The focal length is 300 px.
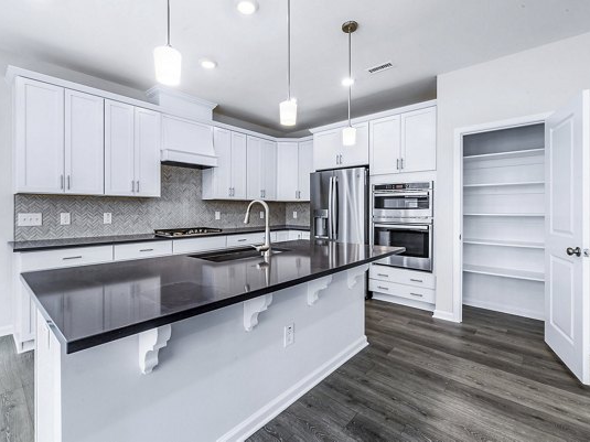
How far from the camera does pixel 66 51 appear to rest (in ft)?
9.23

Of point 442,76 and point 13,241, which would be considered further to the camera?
point 442,76

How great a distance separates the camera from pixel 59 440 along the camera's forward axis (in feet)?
3.33

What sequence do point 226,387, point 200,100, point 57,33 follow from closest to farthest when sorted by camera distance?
1. point 226,387
2. point 57,33
3. point 200,100

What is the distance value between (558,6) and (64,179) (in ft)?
14.4

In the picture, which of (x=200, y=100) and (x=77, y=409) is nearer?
(x=77, y=409)

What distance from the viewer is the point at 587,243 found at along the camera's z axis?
2.12 meters

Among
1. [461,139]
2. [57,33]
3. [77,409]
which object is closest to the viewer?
[77,409]

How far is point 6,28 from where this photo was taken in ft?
8.10

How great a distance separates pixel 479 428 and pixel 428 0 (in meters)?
2.82

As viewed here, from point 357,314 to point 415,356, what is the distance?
0.57 m

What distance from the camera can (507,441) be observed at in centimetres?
162

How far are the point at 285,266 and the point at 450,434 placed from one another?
1.30m

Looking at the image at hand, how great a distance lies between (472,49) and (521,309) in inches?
115

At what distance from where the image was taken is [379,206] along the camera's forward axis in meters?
3.98

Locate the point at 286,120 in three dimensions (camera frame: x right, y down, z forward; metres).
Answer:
(-0.06, -0.69, 2.07)

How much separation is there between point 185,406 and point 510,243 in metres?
3.71

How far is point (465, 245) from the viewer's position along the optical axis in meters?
3.99

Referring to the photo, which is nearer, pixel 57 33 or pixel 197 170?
pixel 57 33

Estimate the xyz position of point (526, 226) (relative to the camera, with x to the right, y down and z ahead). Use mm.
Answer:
(2710, 65, 3566)

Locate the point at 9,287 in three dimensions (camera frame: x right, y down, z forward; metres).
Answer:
(-2.77, 0.64, 2.88)

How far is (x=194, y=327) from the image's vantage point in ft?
4.48

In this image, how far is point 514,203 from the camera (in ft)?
11.9
